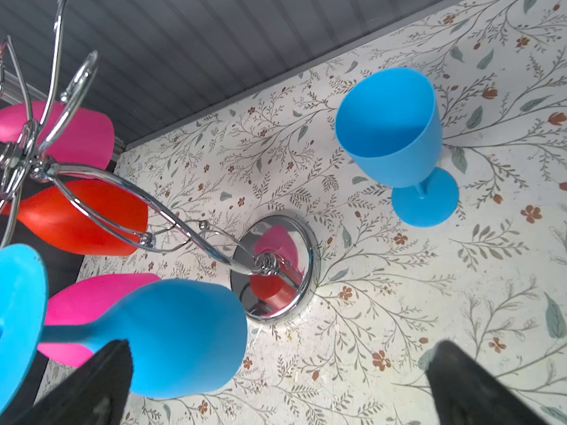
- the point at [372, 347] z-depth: 14in
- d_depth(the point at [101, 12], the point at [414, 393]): 9in
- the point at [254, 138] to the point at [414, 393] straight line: 17in
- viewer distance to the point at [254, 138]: 23in
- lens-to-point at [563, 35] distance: 14in
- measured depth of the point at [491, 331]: 12in
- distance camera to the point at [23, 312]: 5in
